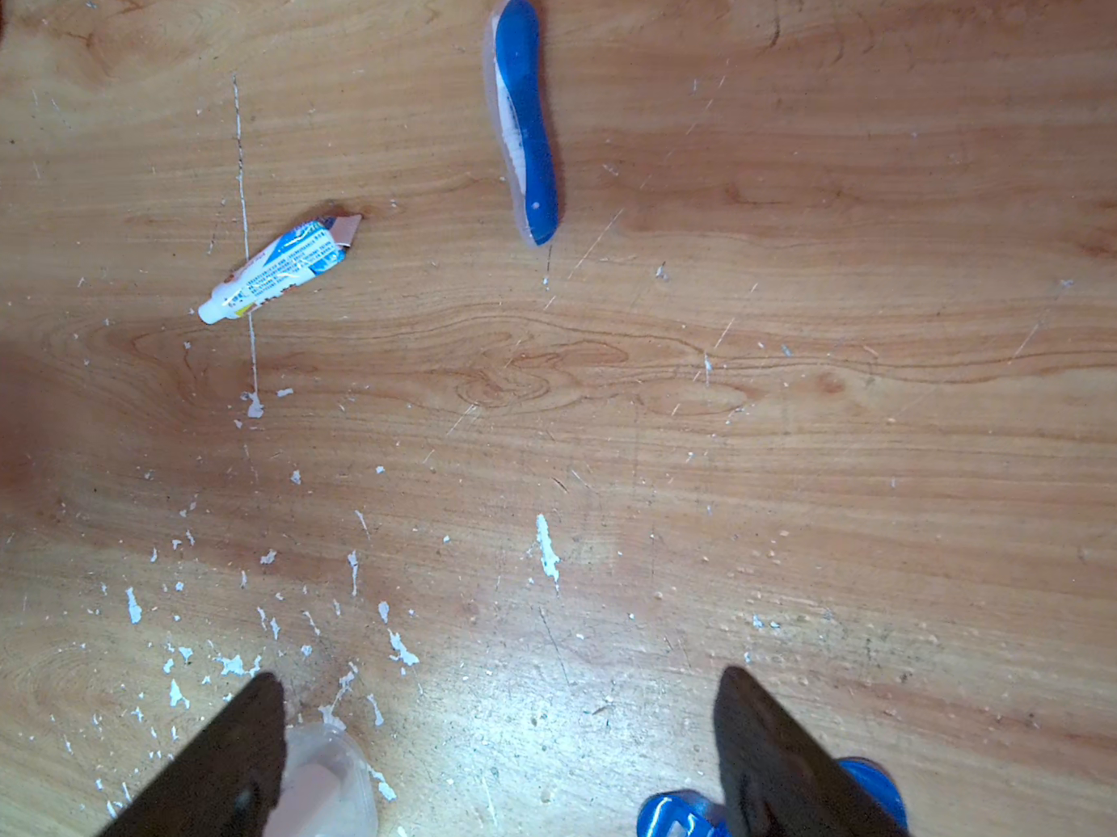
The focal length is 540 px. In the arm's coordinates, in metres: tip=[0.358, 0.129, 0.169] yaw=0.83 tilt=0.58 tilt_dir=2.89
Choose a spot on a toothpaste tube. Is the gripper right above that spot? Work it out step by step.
Toothpaste tube: pixel (305, 252)
Spot straight below the gripper: (609, 529)
Error right in the picture ≈ -0.145 m
Error up in the picture ≈ 0.122 m
Picture right, in the arm's axes = (cos(yaw), sin(yaw)) = (cos(0.83), sin(0.83)) = (0.675, 0.738)
Picture up, in the arm's axes = (-sin(yaw), cos(yaw)) = (-0.738, 0.675)
Move = error right * picture right + error up * picture up = -0.145 * (0.675, 0.738) + 0.122 * (-0.738, 0.675) = (-0.188, -0.025) m
Target = tip + move = (0.358, 0.129) + (-0.188, -0.025) = (0.170, 0.104) m
Distance to move = sqrt((-0.188)^2 + (-0.025)^2) = 0.190 m
Lined up (within 0.02 m)? 0.190 >= 0.02, so no
